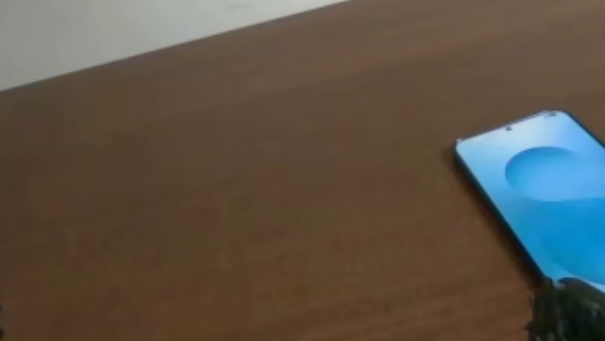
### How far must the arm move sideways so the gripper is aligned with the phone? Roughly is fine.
Right by 16 centimeters

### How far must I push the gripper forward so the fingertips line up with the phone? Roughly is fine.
Around 15 centimeters

